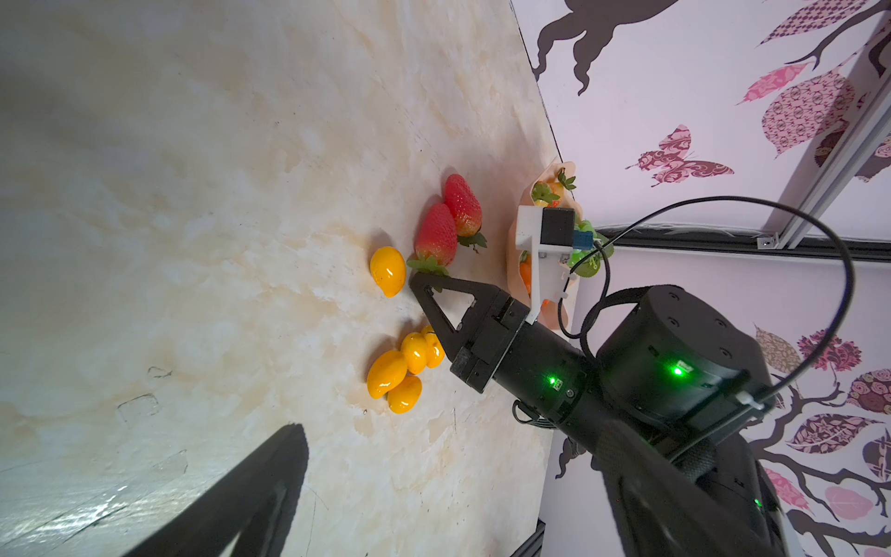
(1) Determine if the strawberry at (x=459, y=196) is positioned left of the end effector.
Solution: no
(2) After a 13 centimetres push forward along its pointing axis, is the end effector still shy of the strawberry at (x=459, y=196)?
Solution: yes
